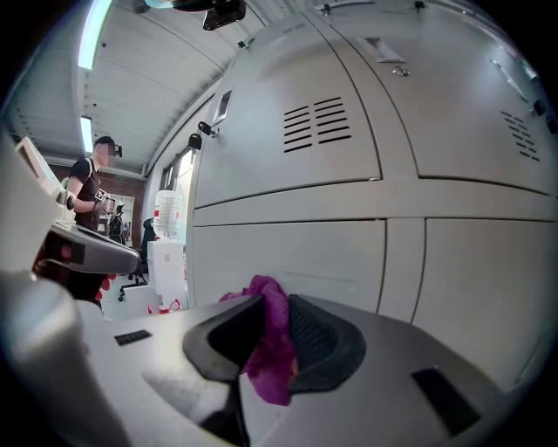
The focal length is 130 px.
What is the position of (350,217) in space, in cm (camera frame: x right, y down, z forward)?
(5.4, -0.7, 9.1)

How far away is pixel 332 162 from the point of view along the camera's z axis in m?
0.100

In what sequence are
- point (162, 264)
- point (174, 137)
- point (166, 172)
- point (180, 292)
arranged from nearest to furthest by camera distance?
point (162, 264)
point (180, 292)
point (174, 137)
point (166, 172)

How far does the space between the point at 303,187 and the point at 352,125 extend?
74 millimetres

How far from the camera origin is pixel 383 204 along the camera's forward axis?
0.262ft

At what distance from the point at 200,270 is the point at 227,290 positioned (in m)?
0.067

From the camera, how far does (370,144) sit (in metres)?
0.084

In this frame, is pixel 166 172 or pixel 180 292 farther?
pixel 166 172

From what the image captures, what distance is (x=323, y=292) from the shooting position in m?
0.096

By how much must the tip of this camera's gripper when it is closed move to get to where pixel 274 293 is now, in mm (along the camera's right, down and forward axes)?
(3, 7, 5)

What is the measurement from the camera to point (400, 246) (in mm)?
72

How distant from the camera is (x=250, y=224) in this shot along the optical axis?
13.8 cm

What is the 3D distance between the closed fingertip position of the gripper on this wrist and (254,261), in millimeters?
36

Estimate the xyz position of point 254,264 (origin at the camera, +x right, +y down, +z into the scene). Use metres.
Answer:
(-0.025, 0.039, 0.132)

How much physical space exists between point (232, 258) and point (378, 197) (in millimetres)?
156

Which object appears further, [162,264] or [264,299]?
[162,264]

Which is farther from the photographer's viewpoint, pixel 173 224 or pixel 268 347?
pixel 173 224

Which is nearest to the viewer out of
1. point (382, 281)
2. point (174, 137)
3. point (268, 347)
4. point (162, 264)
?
point (382, 281)

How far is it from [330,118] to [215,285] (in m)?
0.239

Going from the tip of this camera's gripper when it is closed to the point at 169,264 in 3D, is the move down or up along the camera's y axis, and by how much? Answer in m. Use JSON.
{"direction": "down", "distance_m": 0.281}

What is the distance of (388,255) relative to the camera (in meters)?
0.076

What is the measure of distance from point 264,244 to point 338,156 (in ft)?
0.342

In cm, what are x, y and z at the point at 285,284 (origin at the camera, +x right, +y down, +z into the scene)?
(0.6, 5.2, 11.3)

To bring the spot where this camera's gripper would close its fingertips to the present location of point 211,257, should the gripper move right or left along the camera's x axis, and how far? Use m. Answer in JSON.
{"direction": "left", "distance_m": 0.087}

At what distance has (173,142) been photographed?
1798mm

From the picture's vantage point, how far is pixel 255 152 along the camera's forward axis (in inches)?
5.62

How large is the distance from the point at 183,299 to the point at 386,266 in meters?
1.540
